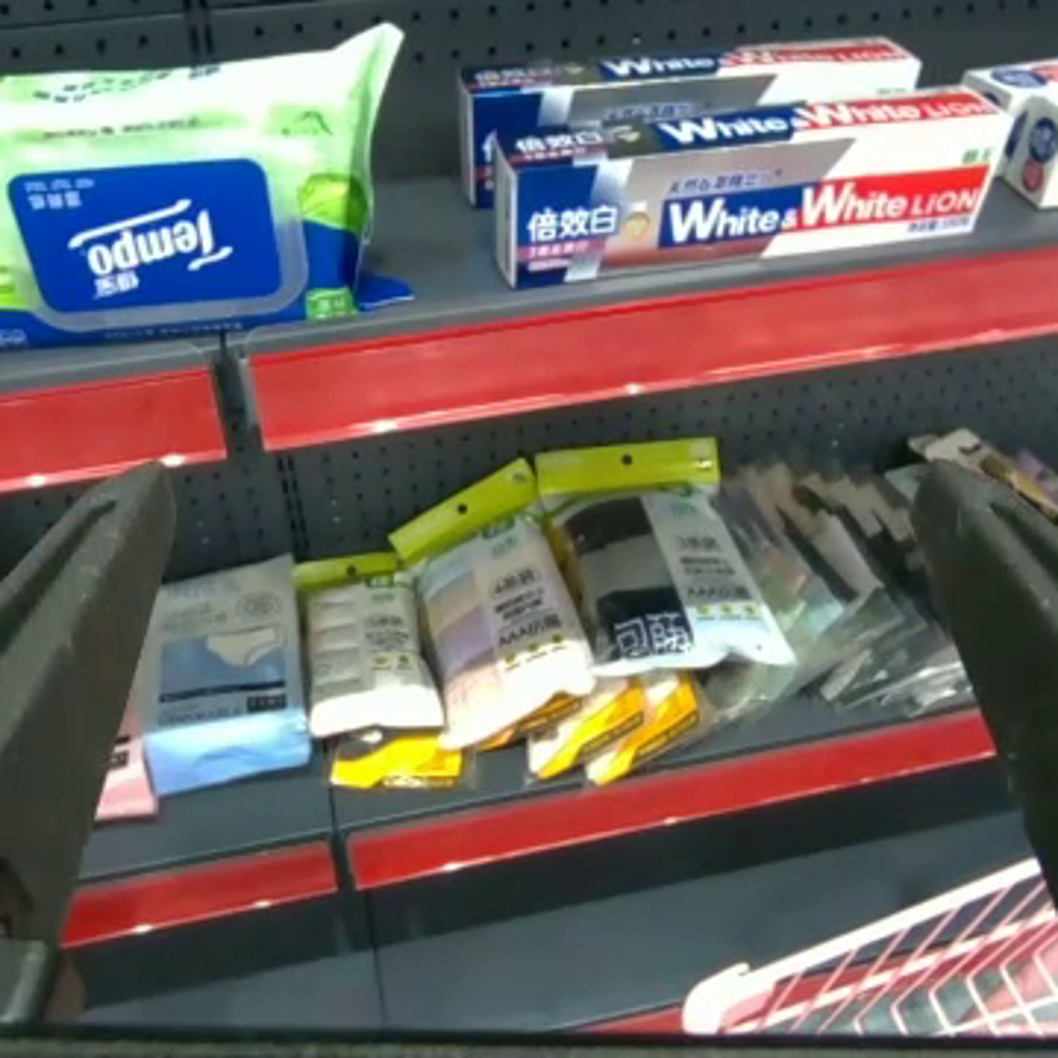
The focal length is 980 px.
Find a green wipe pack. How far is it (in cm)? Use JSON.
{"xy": [127, 192], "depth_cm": 36.8}
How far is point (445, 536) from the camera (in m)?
0.824
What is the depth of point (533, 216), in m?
0.408
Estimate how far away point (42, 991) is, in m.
0.062
